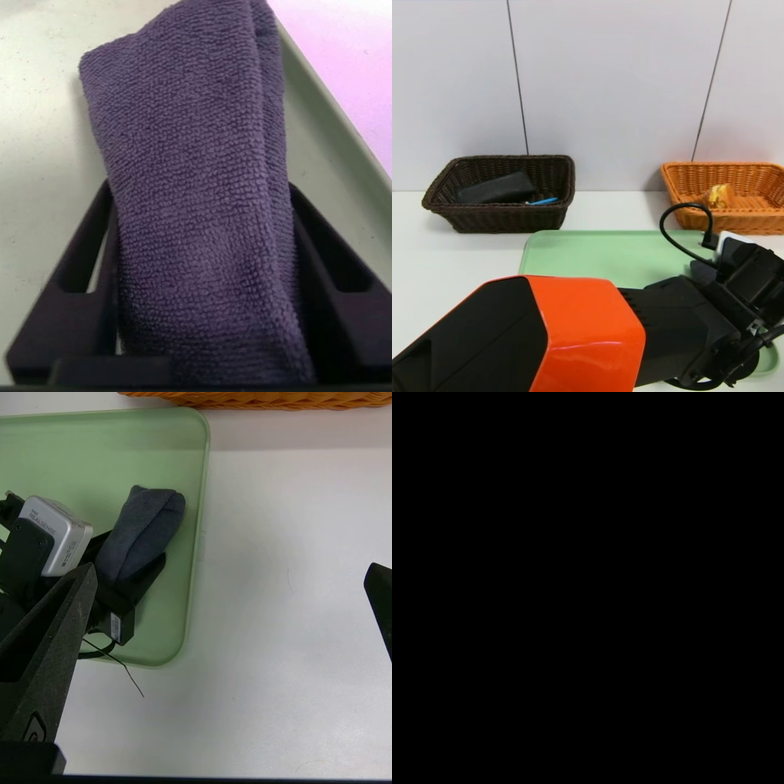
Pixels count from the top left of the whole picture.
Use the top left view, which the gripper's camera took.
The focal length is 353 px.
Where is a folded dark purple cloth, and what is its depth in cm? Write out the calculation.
Position in the image: (191, 136)
Opposite edges: (115, 205), (289, 187)
Span in the image = √((289 - 115)² + (205 - 187)²) = 175 px
Physical span ≈ 5.3 cm
Distance = focal length · physical span / span in the image = 353 · 5.3 / 175 = 10.7 cm
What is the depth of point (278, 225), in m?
0.097
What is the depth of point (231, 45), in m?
0.096
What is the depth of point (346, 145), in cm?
13.1
